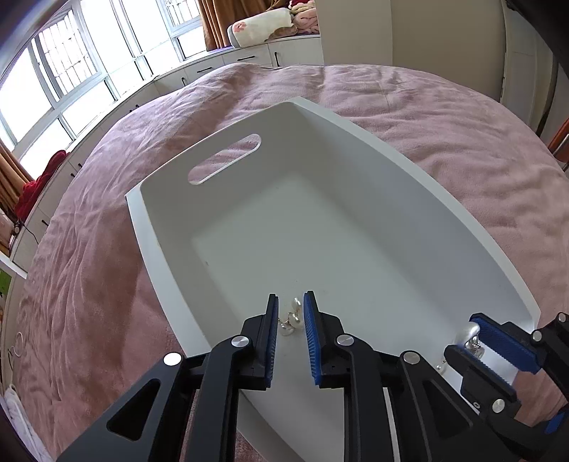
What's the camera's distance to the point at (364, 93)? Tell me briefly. Looks like 38.0 centimetres.
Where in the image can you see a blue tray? I can't answer that: there isn't a blue tray in the photo.
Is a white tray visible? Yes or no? yes
